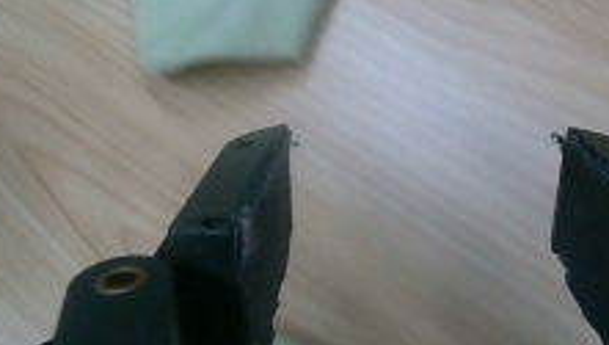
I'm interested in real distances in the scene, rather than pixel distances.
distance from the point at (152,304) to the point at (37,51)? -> 0.180m
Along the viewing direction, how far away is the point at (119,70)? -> 0.210m
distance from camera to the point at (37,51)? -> 0.219m
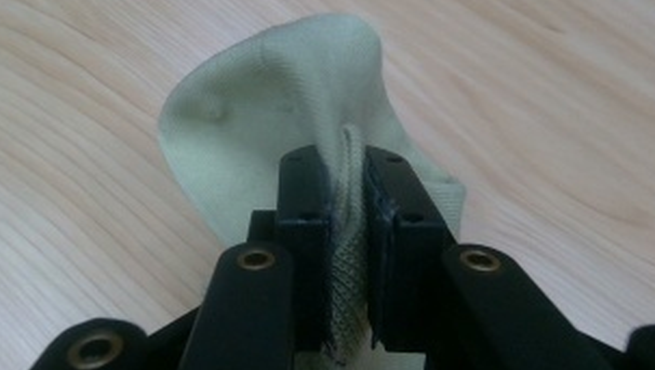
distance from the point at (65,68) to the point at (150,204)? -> 0.073m
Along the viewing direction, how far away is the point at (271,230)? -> 0.087m
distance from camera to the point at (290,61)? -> 0.097m
